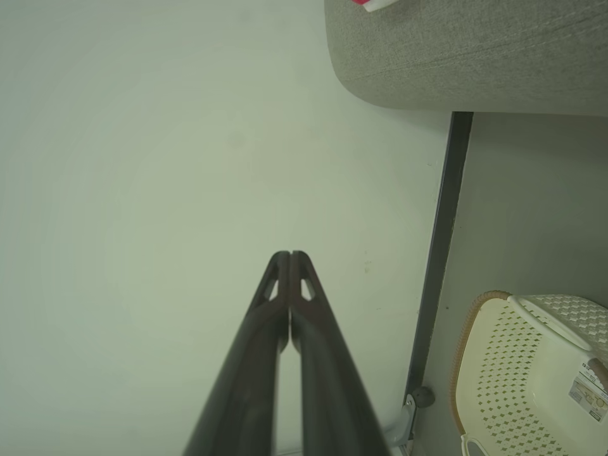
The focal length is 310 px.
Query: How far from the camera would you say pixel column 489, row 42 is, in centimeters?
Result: Around 18.4 centimeters.
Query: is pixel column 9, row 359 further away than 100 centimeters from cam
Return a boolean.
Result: False
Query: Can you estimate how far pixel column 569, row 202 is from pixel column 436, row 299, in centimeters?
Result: They're about 41.7 centimeters apart.
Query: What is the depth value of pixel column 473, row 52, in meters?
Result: Close to 0.200 meters.
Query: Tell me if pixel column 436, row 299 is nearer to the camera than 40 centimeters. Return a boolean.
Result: False
